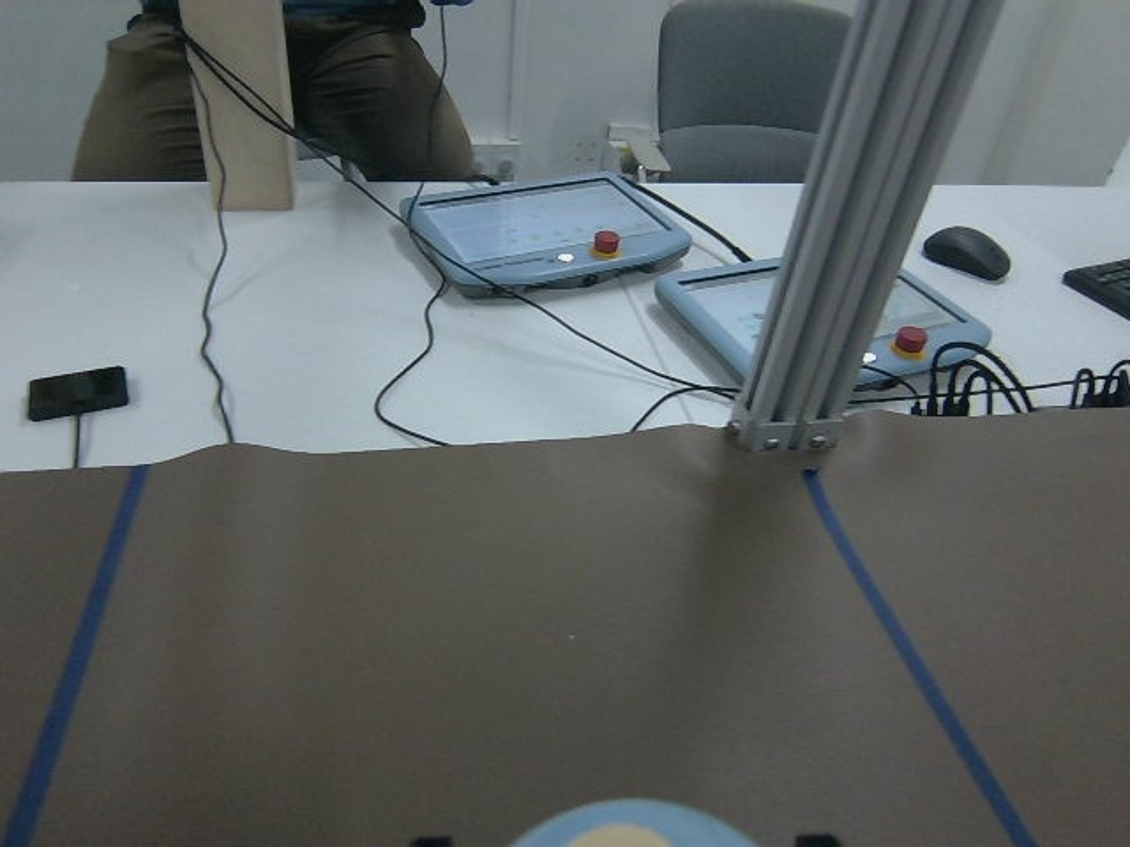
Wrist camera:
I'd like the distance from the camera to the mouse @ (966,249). Roughly 99.8 cm.
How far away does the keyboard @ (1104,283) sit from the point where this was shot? Close to 97.7 cm.
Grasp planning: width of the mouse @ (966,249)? Approximately 5.9 cm.
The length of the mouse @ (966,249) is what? Best guess, 10.1 cm.
